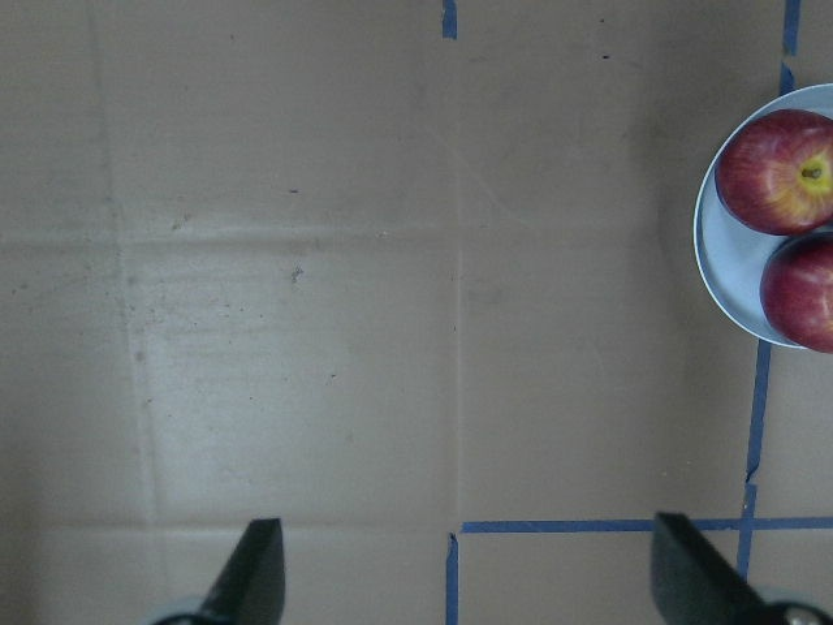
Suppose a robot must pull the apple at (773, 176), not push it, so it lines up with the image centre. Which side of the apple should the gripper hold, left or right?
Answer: left
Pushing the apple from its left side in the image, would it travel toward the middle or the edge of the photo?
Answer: the edge
